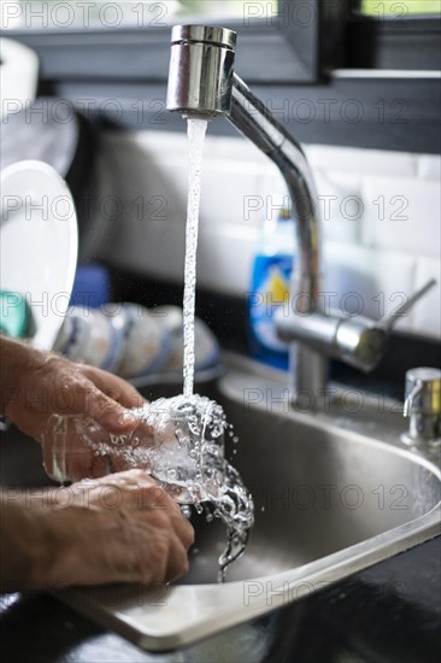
Q: Can you tell how far the blue detergent bottle is from the camera in centimetres? A rough figure will do.
A: Approx. 196 centimeters
Q: Can you tell how far the bottle label is from the camera in centimetres? A rough figure will do.
A: Approx. 196 centimeters
Q: If you measured the bottle label with a tape, what would you get along its longest side in centimetres? A rough figure will do.
A: Approx. 12 centimeters
Q: What does the blue detergent bottle measure lengthwise in centimetres? A rough figure will do.
A: Approx. 21 centimeters
